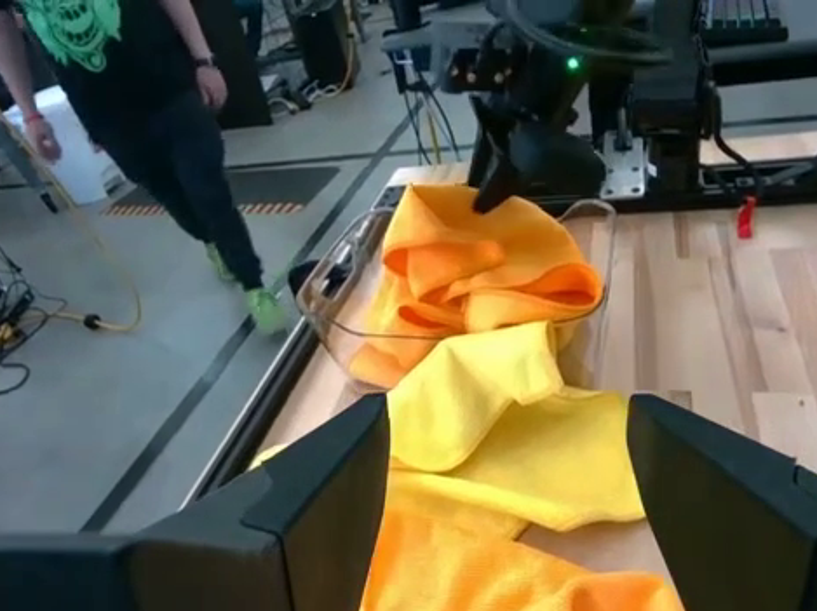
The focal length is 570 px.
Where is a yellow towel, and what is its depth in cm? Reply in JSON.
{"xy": [511, 453], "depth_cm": 43.1}
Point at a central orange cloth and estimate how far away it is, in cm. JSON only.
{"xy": [486, 272], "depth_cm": 45.1}
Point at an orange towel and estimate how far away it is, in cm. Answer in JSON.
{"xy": [452, 577], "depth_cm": 35.5}
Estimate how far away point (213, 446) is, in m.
1.70
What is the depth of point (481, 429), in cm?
42.4
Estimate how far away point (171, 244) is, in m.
2.81
